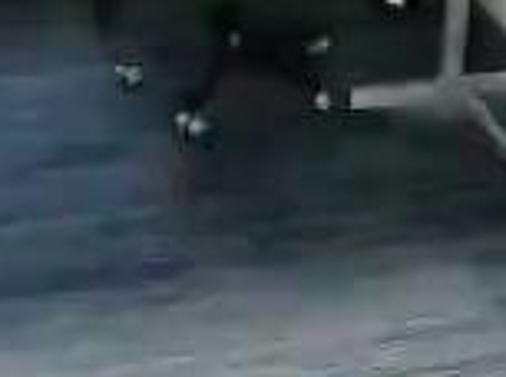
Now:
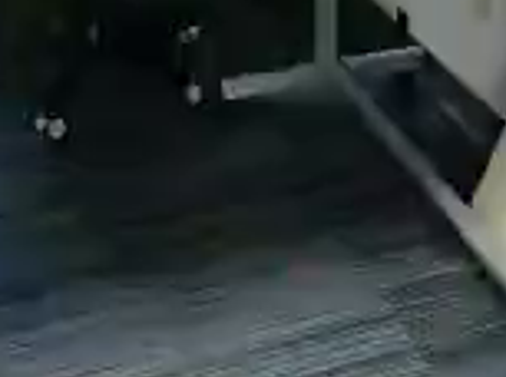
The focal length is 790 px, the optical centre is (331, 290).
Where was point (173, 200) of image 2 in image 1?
[300, 197]
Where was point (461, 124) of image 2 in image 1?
out of view
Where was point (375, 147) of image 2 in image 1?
[493, 161]
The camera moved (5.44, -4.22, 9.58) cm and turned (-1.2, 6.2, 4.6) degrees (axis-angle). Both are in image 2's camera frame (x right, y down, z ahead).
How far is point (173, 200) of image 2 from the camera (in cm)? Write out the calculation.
Same point in image 1: (300, 197)
Lens distortion: small
With the camera's turn undone = (300, 197) rotated by (1.2, -6.2, -4.6) degrees = (205, 185)
Disparity in x = 205 - 173 = 32 px
Pixels from centre = 205 - 331 = -126 px
Depth = (focal length * move right - pixels from centre * move ahead) / disparity = (790 * 5.44 - (-126) * 9.58) / 32 = (4297.6 - (-1207.08)) / 32 = 5504.68 / 32 = 172.0 cm
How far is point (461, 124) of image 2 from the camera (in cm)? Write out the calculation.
Same point in image 1: out of view, so can't triangulate
Depth by eye ≈ 194.5 cm
